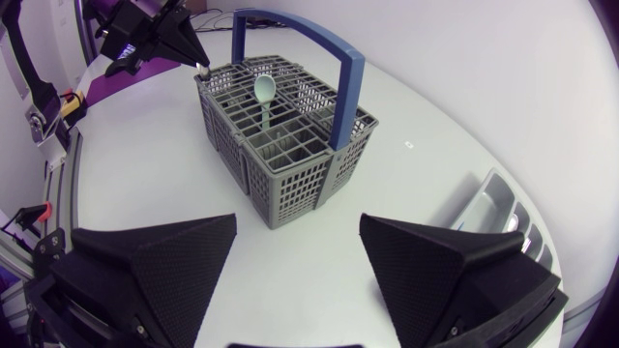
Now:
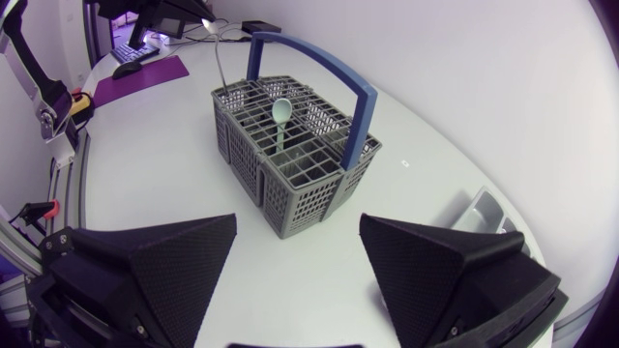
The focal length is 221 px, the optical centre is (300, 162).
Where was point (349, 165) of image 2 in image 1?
[339, 144]
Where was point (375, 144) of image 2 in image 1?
[371, 121]
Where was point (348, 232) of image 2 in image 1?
[345, 222]
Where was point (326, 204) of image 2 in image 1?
[318, 190]
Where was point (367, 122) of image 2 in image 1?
[354, 92]
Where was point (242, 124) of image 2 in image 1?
[223, 105]
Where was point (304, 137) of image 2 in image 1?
[288, 116]
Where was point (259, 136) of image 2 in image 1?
[240, 117]
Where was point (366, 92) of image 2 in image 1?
[349, 56]
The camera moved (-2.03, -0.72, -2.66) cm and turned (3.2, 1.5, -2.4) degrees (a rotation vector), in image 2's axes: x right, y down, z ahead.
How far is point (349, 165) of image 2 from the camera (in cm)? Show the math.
In image 1: (339, 144)
Lens distortion: small
With the camera's turn undone = (339, 144) rotated by (-3.2, -1.5, 2.4) degrees = (333, 158)
Disparity in x = 333 - 349 = -16 px
Pixels from centre = 333 - 300 = 33 px
Depth = (focal length * move right - pixels from centre * move ahead) / disparity = (221 * (-2.03) - 33 * (-2.66)) / (-16) = (-448.63 - (-87.78)) / (-16) = -360.85 / (-16) = 22.6 cm
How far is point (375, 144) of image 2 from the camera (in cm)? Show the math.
In image 1: (371, 121)
Lens distortion: small
With the camera's turn undone = (371, 121) rotated by (-3.2, -1.5, 2.4) degrees = (365, 137)
Disparity in x = 365 - 375 = -10 px
Pixels from centre = 365 - 300 = 65 px
Depth = (focal length * move right - pixels from centre * move ahead) / disparity = (221 * (-2.03) - 65 * (-2.66)) / (-10) = (-448.63 - (-172.9)) / (-10) = -275.73 / (-10) = 27.6 cm
